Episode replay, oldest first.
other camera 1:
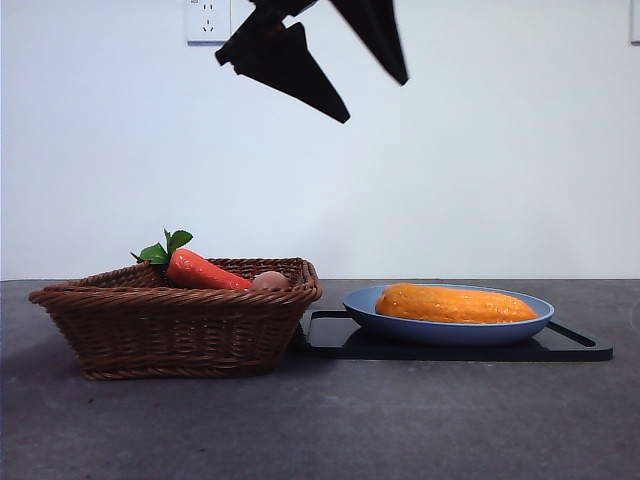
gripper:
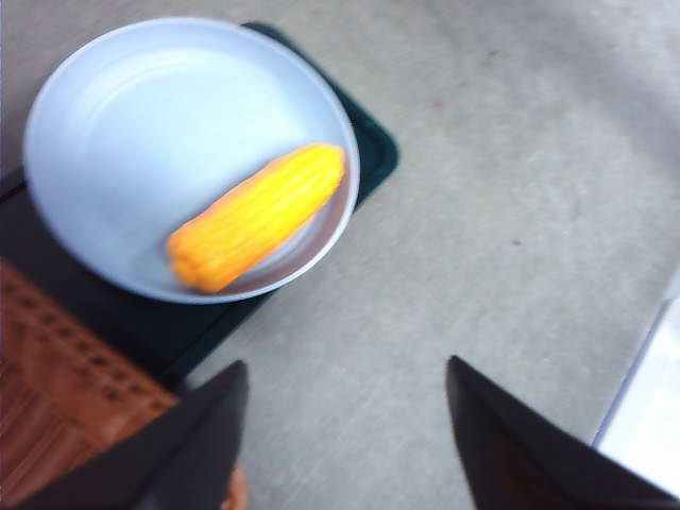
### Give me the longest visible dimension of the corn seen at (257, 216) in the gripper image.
That's around 5.4 inches.

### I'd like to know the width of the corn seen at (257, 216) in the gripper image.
Maybe 1.8 inches.

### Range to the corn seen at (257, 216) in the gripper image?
Close to 11.5 inches.

